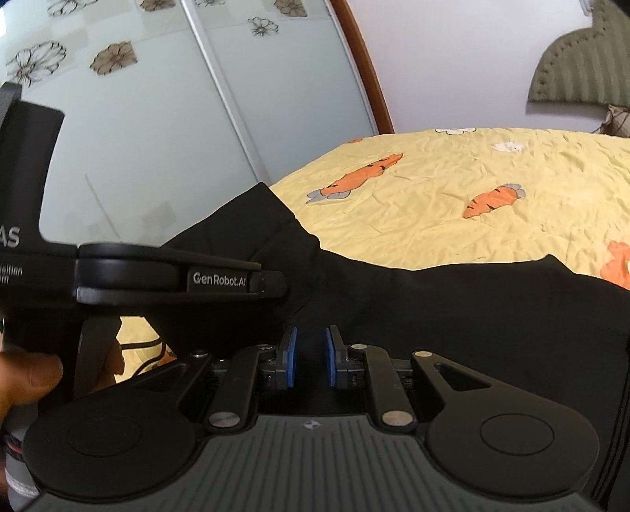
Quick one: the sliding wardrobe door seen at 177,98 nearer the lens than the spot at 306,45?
Yep.

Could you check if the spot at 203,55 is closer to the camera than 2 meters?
Yep.

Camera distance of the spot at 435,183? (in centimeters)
The depth is 38.6 centimeters.

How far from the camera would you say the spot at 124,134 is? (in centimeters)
It's roughly 58.5 centimeters from the lens.

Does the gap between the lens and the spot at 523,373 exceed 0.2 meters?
Nope.

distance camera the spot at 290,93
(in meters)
Its depth is about 0.965 meters.

